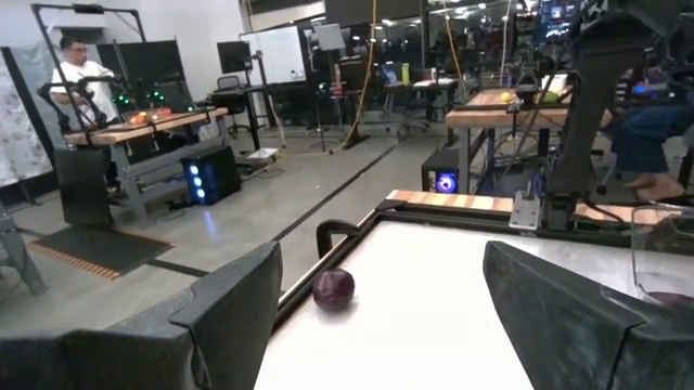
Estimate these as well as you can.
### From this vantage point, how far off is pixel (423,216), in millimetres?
around 799 mm

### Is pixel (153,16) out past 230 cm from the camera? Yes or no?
yes

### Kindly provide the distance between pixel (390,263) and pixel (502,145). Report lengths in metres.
around 2.562 m

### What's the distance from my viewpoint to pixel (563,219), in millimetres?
around 653 mm

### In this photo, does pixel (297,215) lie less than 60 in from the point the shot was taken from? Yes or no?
no

